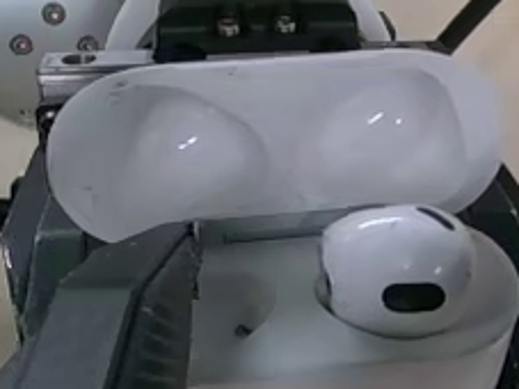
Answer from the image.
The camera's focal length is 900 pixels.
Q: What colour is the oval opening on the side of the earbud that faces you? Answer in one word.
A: Black
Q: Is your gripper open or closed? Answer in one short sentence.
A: My gripper is open.
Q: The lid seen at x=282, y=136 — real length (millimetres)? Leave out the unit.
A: 54
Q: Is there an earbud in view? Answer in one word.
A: Yes
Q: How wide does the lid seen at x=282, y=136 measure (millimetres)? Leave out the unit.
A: 19
